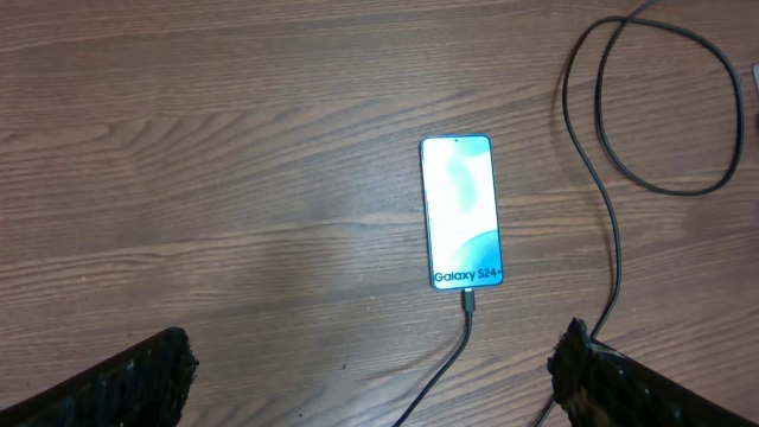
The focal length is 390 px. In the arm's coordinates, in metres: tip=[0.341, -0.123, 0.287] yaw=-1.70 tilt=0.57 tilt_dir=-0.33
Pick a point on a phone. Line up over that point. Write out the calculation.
Phone: pixel (457, 155)
Spot straight below the gripper: (341, 278)
Offset right in the image ≈ 0.117 m
Offset up in the image ≈ 0.127 m
Image right, in the arm's axes = (cos(yaw), sin(yaw)) = (cos(-1.70), sin(-1.70)) = (-0.129, -0.992)
Image up, in the arm's axes = (-sin(yaw), cos(yaw)) = (0.992, -0.129)
Move = offset right * image right + offset up * image up = 0.117 * (-0.129, -0.992) + 0.127 * (0.992, -0.129) = (0.111, -0.132) m
New position = tip + move = (0.341, -0.123) + (0.111, -0.132) = (0.452, -0.255) m
Length of the move = sqrt(0.111^2 + (-0.132)^2) = 0.172 m
Lined up to begin with (within 0.02 m)? 0.172 >= 0.02, so no
